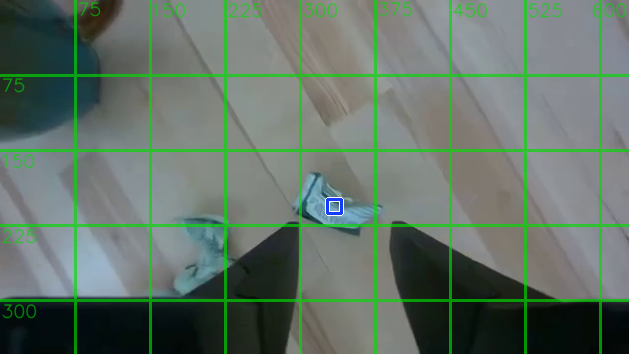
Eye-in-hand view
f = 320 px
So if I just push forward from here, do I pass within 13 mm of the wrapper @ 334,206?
no
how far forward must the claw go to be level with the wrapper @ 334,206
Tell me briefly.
About 69 mm, forward only.
